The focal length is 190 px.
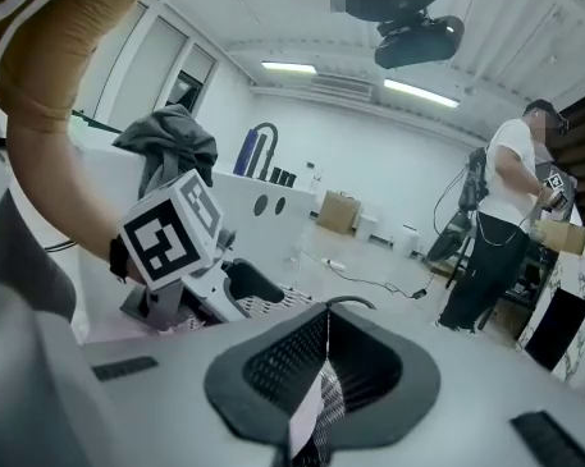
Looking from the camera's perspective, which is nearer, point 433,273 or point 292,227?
point 292,227

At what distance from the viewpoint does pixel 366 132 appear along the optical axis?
3568 mm

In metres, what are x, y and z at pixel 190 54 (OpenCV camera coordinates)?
(-2.280, -3.497, 2.843)

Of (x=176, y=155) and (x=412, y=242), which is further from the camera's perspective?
(x=412, y=242)

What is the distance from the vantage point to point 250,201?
85.8 centimetres

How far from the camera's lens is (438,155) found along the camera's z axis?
299.3 cm

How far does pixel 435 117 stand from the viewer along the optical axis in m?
2.803

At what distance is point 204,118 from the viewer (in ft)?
12.508

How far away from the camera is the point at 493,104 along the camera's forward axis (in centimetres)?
155.8

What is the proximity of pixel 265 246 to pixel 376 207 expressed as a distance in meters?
3.013

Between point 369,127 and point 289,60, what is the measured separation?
216.8 centimetres

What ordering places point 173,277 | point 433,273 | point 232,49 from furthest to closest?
point 232,49
point 433,273
point 173,277

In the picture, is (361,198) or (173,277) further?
(361,198)

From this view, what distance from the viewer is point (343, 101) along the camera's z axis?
3.321 meters

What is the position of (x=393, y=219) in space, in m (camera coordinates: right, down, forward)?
(2.056, -0.264, 3.586)

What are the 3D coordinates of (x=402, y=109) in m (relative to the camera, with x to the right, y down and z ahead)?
(2.273, -2.653, 3.174)

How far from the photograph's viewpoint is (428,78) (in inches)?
73.92

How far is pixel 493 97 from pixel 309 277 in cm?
330.9

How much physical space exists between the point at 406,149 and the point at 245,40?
3.972 meters

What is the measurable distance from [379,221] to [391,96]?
2.622 meters

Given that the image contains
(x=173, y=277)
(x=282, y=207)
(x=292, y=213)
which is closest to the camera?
(x=173, y=277)

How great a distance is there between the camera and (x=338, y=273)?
1672 millimetres

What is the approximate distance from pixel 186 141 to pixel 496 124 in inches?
171.97
